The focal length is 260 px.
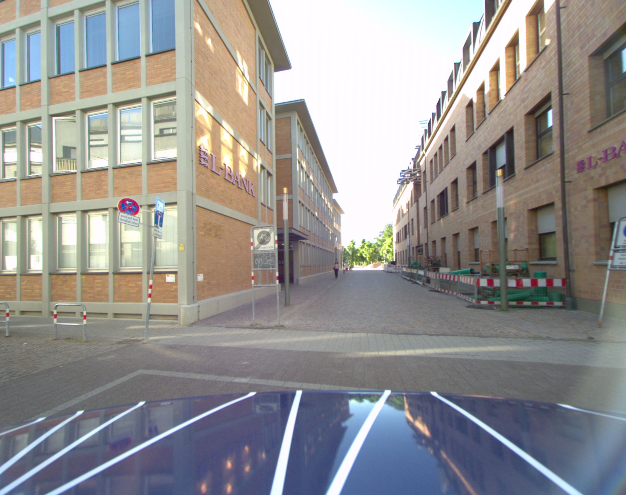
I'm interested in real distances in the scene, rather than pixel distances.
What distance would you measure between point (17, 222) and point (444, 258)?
2516 centimetres

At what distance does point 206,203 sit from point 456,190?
17991mm

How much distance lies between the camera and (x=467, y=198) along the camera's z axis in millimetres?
16950

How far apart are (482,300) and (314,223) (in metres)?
18.5

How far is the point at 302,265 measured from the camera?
69.5 feet

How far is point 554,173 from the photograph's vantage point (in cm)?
934

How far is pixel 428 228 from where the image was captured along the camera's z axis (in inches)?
1034

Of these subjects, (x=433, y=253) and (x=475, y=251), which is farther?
(x=433, y=253)

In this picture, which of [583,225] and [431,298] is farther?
[431,298]

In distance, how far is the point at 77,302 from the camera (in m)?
7.71

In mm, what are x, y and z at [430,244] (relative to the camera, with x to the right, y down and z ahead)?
(11326, -248, 26191)

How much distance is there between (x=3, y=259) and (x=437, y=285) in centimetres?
1892

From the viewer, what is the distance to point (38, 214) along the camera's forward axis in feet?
26.6

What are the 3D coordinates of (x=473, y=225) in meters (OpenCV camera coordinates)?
(9.38, -1.25, 16.06)

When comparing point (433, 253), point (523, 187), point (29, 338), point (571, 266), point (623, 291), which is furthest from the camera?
point (433, 253)

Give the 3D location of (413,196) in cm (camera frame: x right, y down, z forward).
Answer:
(1267, -639, 3433)

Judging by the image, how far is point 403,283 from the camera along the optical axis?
19.6 meters

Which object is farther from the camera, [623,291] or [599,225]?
[599,225]

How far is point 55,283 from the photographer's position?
7932 millimetres

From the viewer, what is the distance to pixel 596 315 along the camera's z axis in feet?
25.2

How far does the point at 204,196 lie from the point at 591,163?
1121cm

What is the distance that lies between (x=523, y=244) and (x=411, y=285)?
314 inches

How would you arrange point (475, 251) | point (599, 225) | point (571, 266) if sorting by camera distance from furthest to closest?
point (475, 251)
point (571, 266)
point (599, 225)
